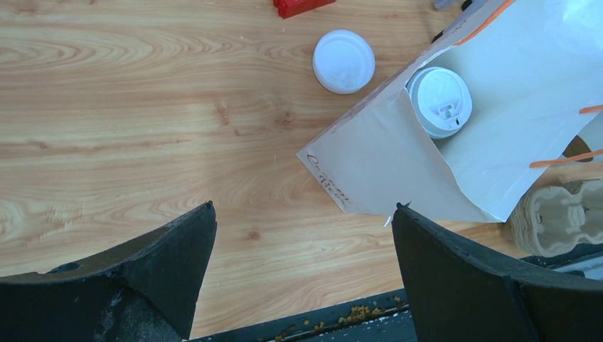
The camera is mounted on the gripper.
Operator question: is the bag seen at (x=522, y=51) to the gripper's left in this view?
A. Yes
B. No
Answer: B. No
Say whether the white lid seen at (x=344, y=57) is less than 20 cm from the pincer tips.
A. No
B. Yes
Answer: A. No
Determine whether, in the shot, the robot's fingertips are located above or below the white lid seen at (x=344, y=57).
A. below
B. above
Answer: A. below
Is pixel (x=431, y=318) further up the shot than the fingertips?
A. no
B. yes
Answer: A. no
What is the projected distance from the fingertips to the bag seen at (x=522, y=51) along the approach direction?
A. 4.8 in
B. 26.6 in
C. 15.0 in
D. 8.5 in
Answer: D. 8.5 in
